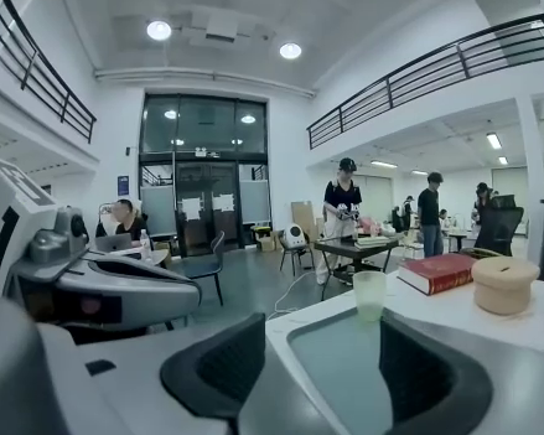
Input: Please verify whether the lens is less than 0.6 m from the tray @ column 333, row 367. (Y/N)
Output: Y
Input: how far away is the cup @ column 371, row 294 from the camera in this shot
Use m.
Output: 0.33 m or so.
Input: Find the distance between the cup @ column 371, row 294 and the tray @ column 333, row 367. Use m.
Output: They're about 0.17 m apart.
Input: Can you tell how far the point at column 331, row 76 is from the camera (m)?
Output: That's 4.57 m.
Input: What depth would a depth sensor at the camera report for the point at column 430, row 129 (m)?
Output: The camera is 2.51 m from the point at column 430, row 129.
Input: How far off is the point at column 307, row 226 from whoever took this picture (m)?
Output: It's roughly 5.51 m from the lens.
